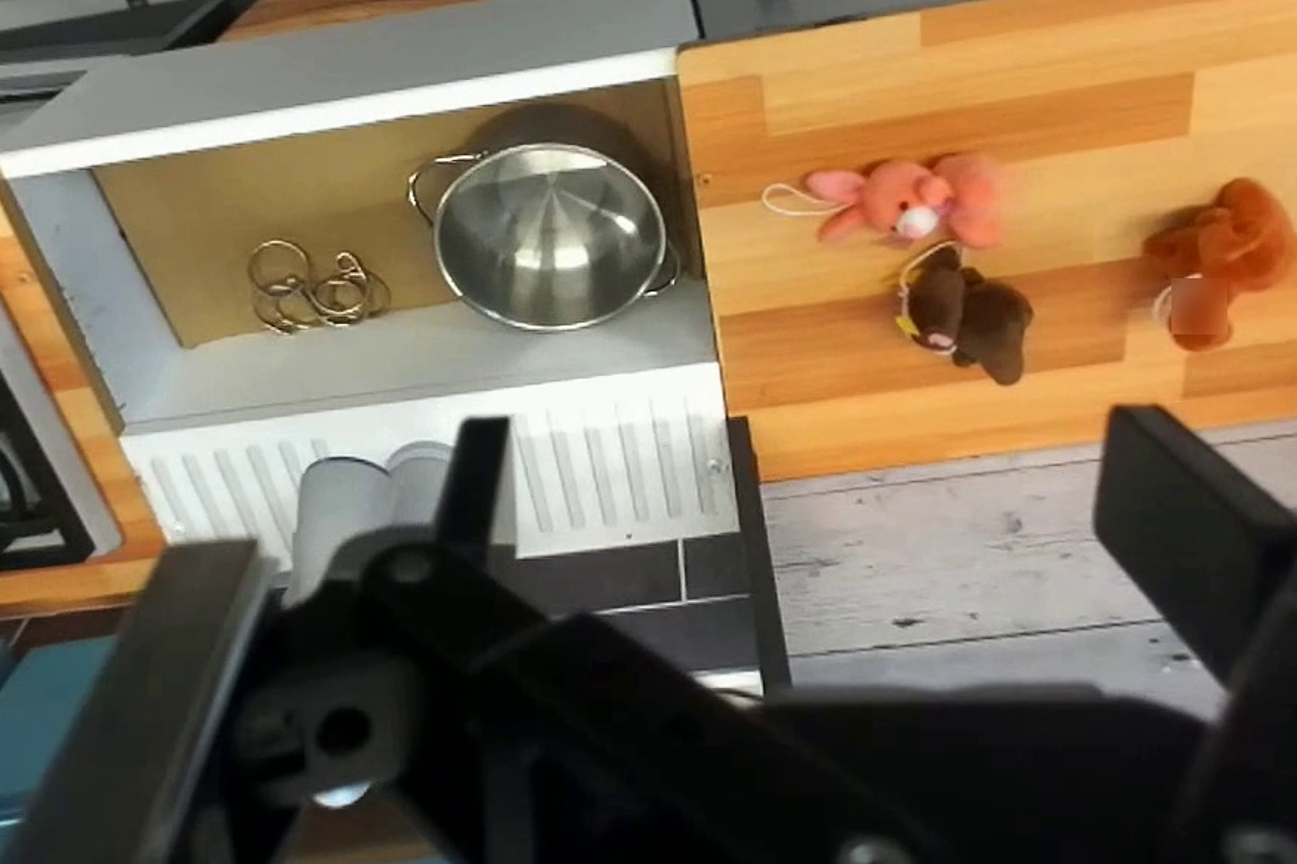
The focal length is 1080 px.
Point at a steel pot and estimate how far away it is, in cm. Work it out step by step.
Position in the image: (553, 252)
Endpoints: (439, 269), (640, 179)
Span in pixels = √((640 − 439)² + (269 − 179)²) = 220 px
True span ≈ 11.6 cm
Distance = focal length × true span / span in pixels = 1080 × 11.6 / 220 = 56.9 cm
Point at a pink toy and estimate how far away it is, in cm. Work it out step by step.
Position in the image: (895, 200)
Endpoints: (833, 201), (950, 201)
Span in pixels = 950 − 833 = 117 px
True span ≈ 5.3 cm
Distance = focal length × true span / span in pixels = 1080 × 5.3 / 117 = 48.9 cm
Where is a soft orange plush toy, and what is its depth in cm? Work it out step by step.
Position in the image: (1223, 255)
Endpoints: (1167, 304), (1290, 219)
Span in pixels = √((1290 − 1167)² + (304 − 219)²) = 150 px
True span ≈ 6.4 cm
Distance = focal length × true span / span in pixels = 1080 × 6.4 / 150 = 46.1 cm
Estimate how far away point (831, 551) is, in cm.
54.7
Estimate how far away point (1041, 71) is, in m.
0.475
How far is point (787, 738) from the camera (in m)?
0.078
